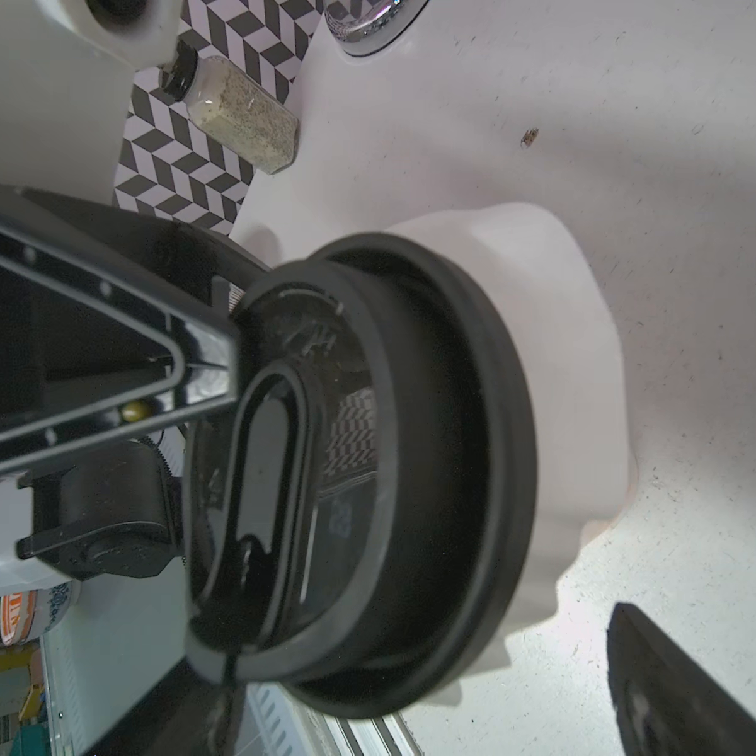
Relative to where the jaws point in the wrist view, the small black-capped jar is 12.0 centimetres up.
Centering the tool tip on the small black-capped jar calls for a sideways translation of 14.3 centimetres left.
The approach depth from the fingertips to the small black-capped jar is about 36.7 centimetres.
